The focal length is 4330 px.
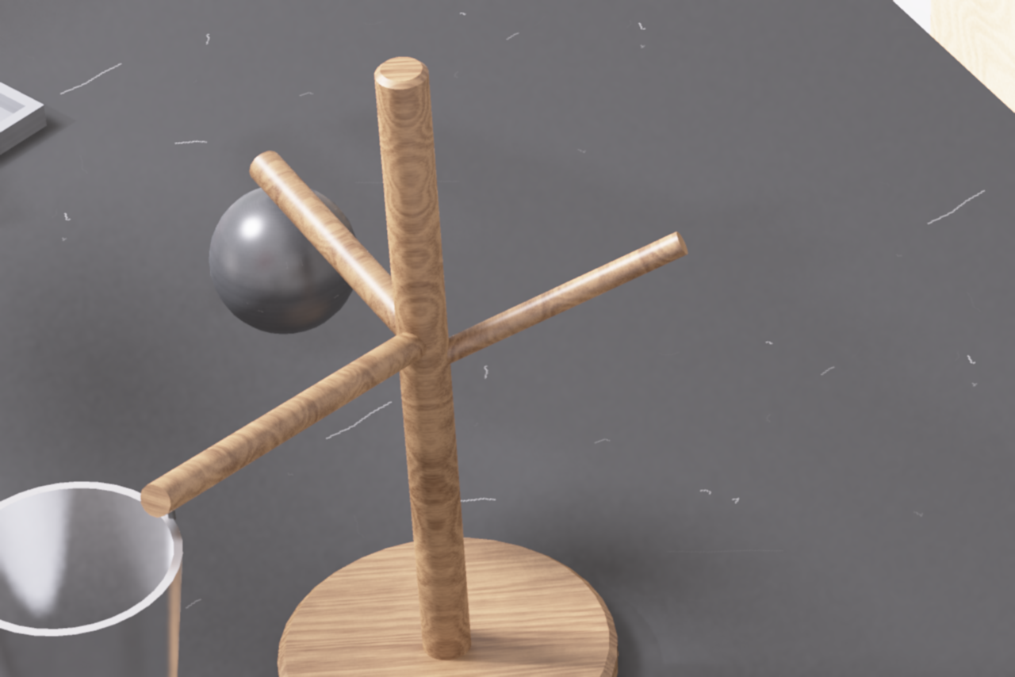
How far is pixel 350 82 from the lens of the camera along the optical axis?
1966 mm

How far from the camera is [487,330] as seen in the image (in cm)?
154.7

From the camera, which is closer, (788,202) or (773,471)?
(773,471)

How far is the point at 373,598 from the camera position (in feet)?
5.463

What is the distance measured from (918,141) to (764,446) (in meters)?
0.221

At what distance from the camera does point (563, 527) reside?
67.48 inches

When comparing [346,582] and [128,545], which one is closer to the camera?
[128,545]

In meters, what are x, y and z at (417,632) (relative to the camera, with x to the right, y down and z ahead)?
(-0.034, 0.112, 1.649)

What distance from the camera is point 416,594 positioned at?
1.666 m

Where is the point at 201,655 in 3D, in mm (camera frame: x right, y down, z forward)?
(-118, 122, 1666)

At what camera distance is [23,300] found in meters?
1.849

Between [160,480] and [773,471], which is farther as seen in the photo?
[773,471]

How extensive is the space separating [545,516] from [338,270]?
188 millimetres

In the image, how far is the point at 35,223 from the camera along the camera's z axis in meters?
1.893

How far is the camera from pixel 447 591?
1614mm

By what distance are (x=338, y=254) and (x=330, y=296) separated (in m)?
0.044

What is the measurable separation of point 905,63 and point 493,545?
386mm
